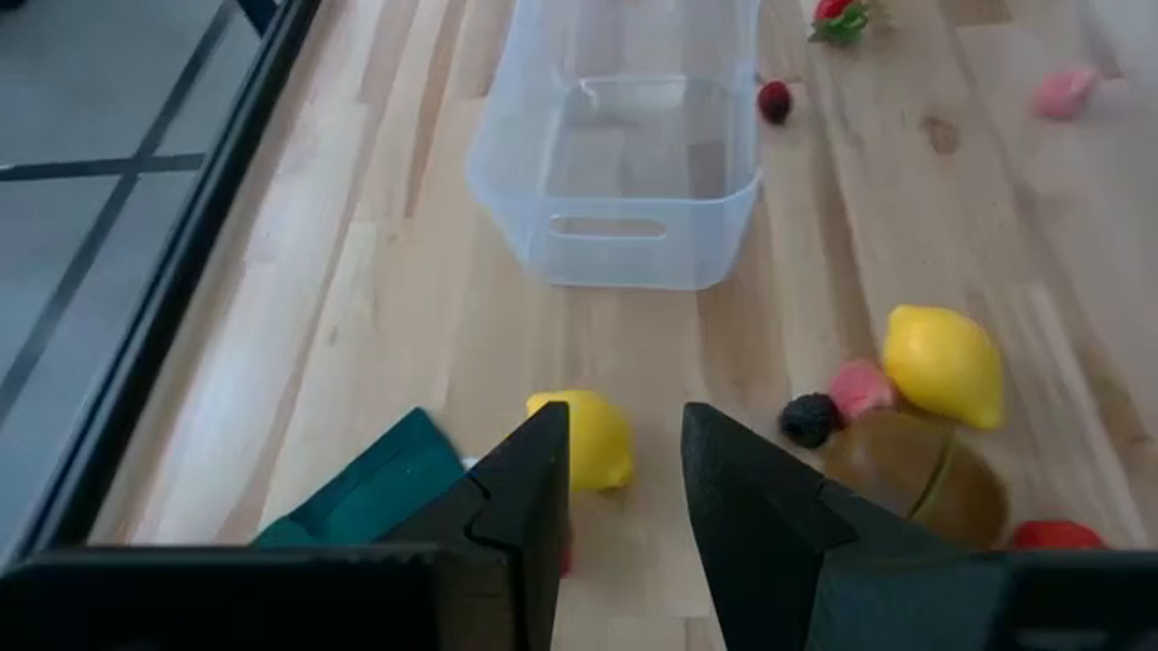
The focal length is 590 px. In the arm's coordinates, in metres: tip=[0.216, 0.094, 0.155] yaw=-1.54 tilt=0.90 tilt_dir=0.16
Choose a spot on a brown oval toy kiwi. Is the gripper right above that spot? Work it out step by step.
Brown oval toy kiwi: pixel (898, 458)
Going straight down, the gripper lands at: (673, 575)
Error right in the image ~ 0.092 m
Error up in the image ~ 0.034 m
Image right, in the arm's axes = (cos(yaw), sin(yaw)) = (cos(-1.54), sin(-1.54)) = (0.031, -1.000)
Image up, in the arm's axes = (-sin(yaw), cos(yaw)) = (1.000, 0.031)
Move = error right * image right + error up * image up = 0.092 * (0.031, -1.000) + 0.034 * (1.000, 0.031) = (0.037, -0.091) m
New position = tip + move = (0.216, 0.094) + (0.037, -0.091) = (0.253, 0.003) m
Length of the move = sqrt(0.037**2 + (-0.091)**2) = 0.098 m
Lined up (within 0.02 m)? 0.098 >= 0.02, so no
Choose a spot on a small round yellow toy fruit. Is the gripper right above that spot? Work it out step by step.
Small round yellow toy fruit: pixel (943, 358)
Going straight down, the gripper lands at: (673, 575)
Error right in the image ~ 0.124 m
Error up in the image ~ 0.079 m
Image right, in the arm's axes = (cos(yaw), sin(yaw)) = (cos(-1.54), sin(-1.54)) = (0.031, -1.000)
Image up, in the arm's axes = (-sin(yaw), cos(yaw)) = (1.000, 0.031)
Move = error right * image right + error up * image up = 0.124 * (0.031, -1.000) + 0.079 * (1.000, 0.031) = (0.083, -0.122) m
New position = tip + move = (0.216, 0.094) + (0.083, -0.122) = (0.299, -0.028) m
Length of the move = sqrt(0.083**2 + (-0.122)**2) = 0.148 m
Lined up (within 0.02 m)? 0.148 >= 0.02, so no
